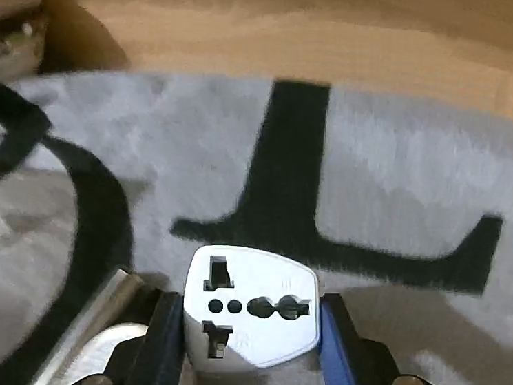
Q: Check whether the width of the white plug is under 6cm. True or false?
A: true
Q: how far away is the white plug from the camera in this shot
Tell me briefly.
A: 11.5cm or so.
